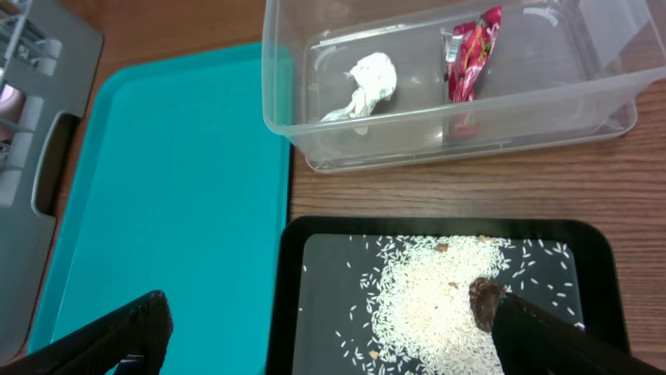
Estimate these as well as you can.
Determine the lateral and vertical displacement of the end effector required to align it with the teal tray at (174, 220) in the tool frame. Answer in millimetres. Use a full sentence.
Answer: The sideways and vertical offset from the gripper's axis to the teal tray at (174, 220) is 189 millimetres left and 134 millimetres down.
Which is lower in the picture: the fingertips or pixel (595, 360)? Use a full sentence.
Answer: In the picture, pixel (595, 360) appears lower than the fingertips.
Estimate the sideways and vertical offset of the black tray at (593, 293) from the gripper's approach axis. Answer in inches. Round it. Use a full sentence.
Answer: The alignment correction needed for the black tray at (593, 293) in the gripper's own frame is 8 inches right and 5 inches down.
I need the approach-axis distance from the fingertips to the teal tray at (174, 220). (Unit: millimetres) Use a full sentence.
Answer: In the gripper's forward direction, the gap from the tips to the teal tray at (174, 220) measures 277 millimetres.
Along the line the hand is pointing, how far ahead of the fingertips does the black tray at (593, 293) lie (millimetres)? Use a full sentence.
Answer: The axial distance from the jaws to the black tray at (593, 293) is 140 millimetres.
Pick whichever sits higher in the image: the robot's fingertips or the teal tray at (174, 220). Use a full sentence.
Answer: In the image, the teal tray at (174, 220) appears higher than the robot's fingertips.
